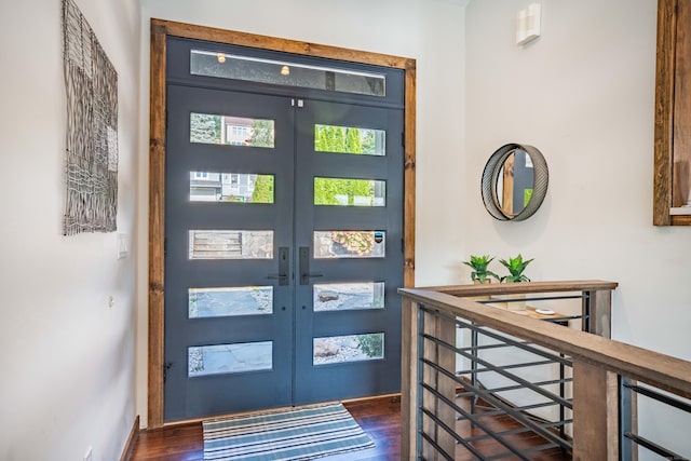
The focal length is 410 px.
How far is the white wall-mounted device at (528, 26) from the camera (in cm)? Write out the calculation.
Edge pixels: (529, 4), (528, 43)
Actual span ≈ 26.6 cm
Span in the image = sqrt((529 - 528)^2 + (43 - 4)^2) = 39 px
Depth = focal length * actual span / span in the image = 410 * 26.6 / 39 = 279.6 cm
